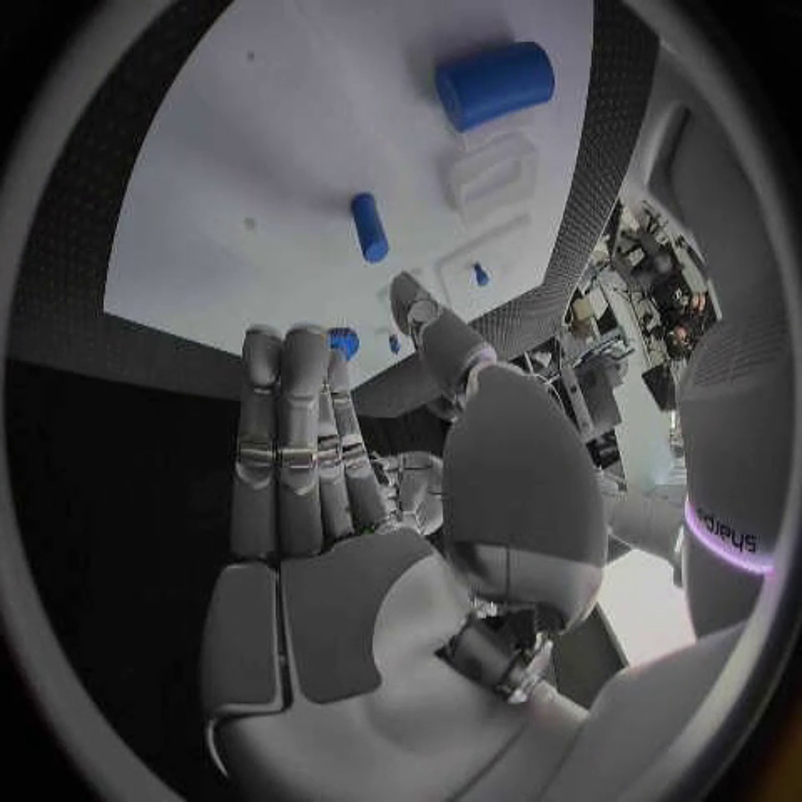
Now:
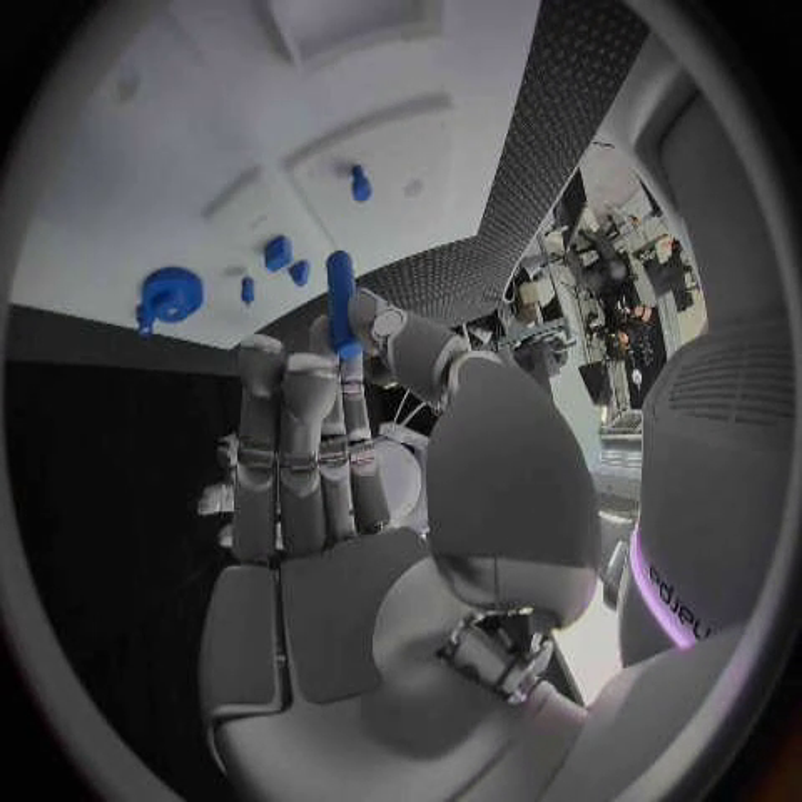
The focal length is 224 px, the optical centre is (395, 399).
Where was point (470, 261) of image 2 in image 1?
[536, 303]
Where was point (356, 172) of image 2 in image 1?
[477, 268]
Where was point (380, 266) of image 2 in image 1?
[475, 319]
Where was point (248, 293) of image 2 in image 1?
[396, 346]
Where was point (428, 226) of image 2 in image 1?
[510, 287]
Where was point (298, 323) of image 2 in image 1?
[408, 366]
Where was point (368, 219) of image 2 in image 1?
[476, 291]
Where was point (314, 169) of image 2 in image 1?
[454, 267]
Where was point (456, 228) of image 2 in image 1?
[528, 282]
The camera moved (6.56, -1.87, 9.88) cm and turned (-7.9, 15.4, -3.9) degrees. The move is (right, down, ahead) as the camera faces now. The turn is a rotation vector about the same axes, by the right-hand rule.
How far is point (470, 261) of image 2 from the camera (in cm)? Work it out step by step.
Same point in image 1: (536, 303)
Lens distortion: too large to triangulate
Depth ≈ 31.1 cm
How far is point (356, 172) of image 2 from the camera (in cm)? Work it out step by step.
Same point in image 1: (477, 268)
Lens distortion: too large to triangulate
Depth ≈ 12.0 cm
